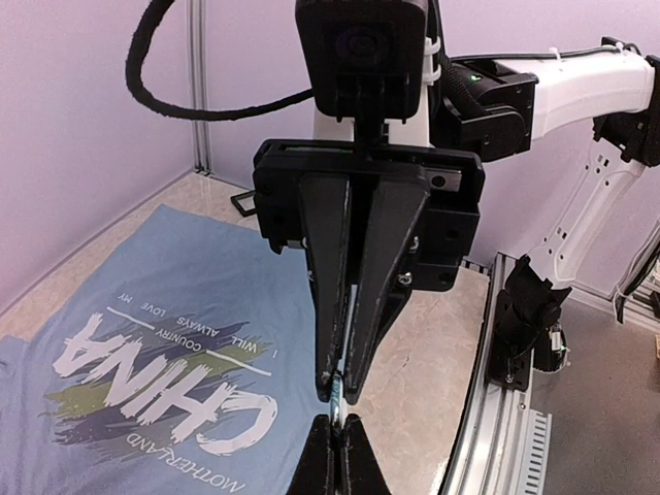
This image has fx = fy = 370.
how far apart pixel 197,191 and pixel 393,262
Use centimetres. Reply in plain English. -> Around 73.7 cm, point to point.
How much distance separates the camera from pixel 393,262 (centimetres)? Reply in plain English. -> It's roughly 11.2 cm from the lens.
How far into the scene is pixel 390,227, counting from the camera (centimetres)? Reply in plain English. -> 11.8 cm.
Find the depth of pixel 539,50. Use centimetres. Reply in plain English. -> Estimated at 45.7 cm.
